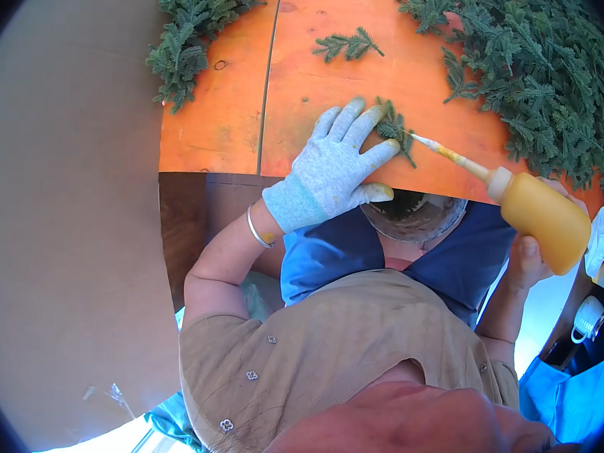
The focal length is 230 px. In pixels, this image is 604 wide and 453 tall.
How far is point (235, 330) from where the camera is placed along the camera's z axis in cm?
23.4

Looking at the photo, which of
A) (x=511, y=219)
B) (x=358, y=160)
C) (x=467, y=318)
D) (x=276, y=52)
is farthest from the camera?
(x=467, y=318)

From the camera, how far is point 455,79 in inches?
7.87

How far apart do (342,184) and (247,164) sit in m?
0.139

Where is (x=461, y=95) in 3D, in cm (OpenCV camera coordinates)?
(19.9, -16.2, 20.6)

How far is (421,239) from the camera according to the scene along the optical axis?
46.9cm

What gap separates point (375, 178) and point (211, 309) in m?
0.252

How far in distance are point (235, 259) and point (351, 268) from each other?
22.3 centimetres

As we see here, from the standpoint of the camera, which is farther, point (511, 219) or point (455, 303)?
point (455, 303)

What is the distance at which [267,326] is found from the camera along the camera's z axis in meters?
0.255

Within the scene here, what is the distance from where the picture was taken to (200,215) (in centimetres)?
73.3

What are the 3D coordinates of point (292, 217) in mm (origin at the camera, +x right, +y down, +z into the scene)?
(-10, -10, 255)

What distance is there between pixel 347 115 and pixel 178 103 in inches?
10.32

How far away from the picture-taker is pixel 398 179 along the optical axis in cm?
26.0

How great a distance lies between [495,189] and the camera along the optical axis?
0.439 ft

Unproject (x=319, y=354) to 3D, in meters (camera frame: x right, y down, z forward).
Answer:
(0.018, 0.134, 0.216)

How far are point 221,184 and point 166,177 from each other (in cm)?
32.1

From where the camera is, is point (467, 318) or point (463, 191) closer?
point (463, 191)

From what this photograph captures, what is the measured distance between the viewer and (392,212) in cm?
64.8

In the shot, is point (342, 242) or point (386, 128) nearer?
point (386, 128)

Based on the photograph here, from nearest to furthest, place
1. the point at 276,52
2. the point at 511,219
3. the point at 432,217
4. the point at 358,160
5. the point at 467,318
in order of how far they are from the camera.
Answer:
the point at 511,219, the point at 358,160, the point at 276,52, the point at 467,318, the point at 432,217

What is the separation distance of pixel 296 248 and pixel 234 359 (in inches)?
11.37

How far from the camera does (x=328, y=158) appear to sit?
23.4 cm
